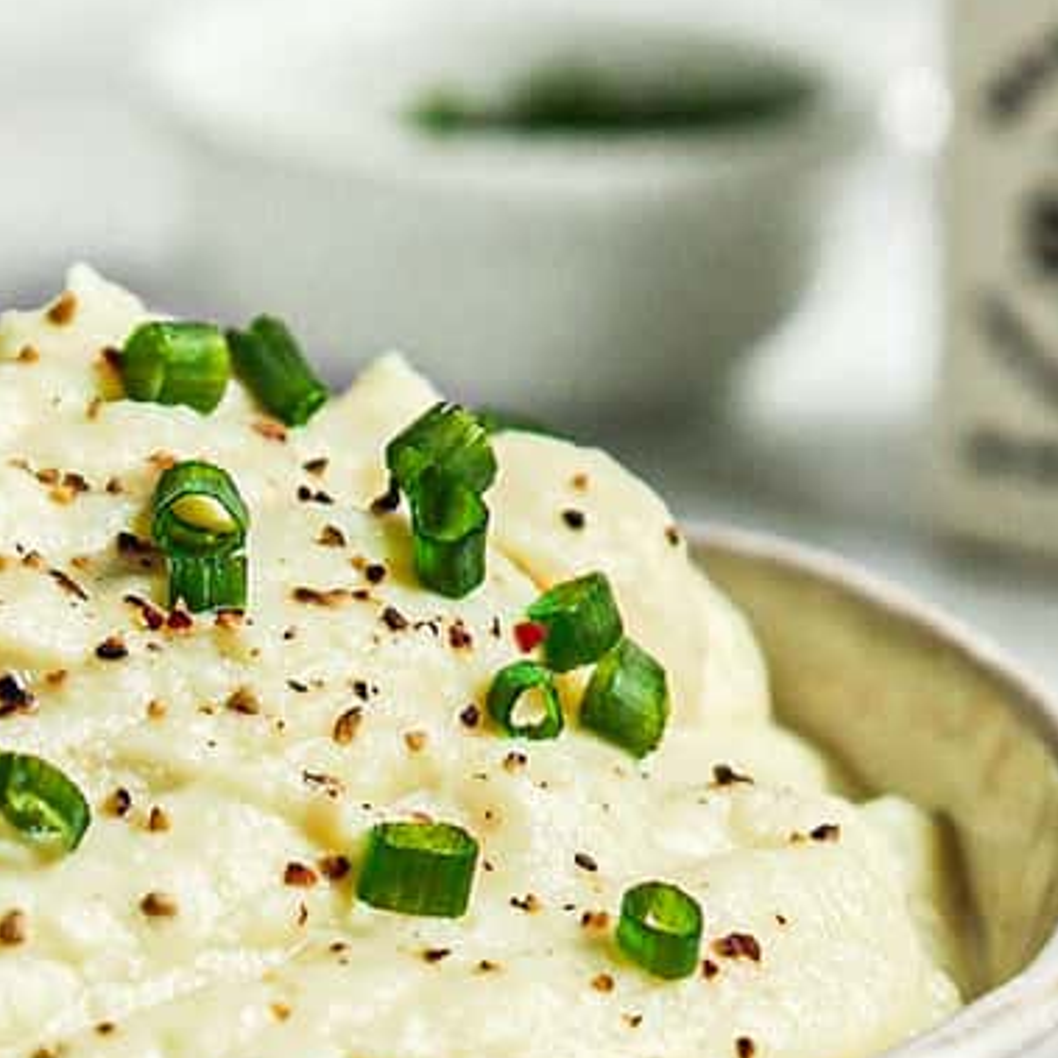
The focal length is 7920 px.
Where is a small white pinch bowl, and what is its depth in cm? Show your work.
Location: (501, 202)
Opposite edges: (174, 149), (824, 202)
Apparent size = sqrt((824 - 174)^2 + (202 - 149)^2) = 652 px
Actual size ≈ 6.1 cm
Depth = focal length * actual size / apparent size = 7920 * 6.1 / 652 = 74.1 cm
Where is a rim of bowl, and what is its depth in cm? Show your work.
Location: (478, 9)
Opposite edges: (143, 68), (880, 93)
Apparent size = sqrt((880 - 143)^2 + (93 - 68)^2) = 737 px
Actual size ≈ 7.1 cm
Depth = focal length * actual size / apparent size = 7920 * 7.1 / 737 = 76.3 cm
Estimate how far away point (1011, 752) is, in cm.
55.5
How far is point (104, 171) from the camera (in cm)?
82.7
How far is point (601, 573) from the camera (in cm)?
55.2
